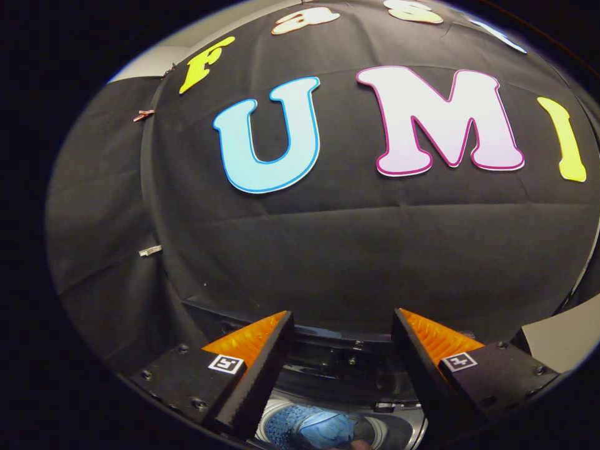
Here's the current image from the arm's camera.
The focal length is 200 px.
* **estimated depth of the black cloth wall @ (339, 249):** 468 millimeters.
* **estimated depth of point (352, 109):** 367 millimeters.
* **point (265, 347) camera distance:** 93 millimeters.
* **estimated depth of point (379, 269):** 439 millimeters.
* **range to point (220, 164):** 546 millimeters.
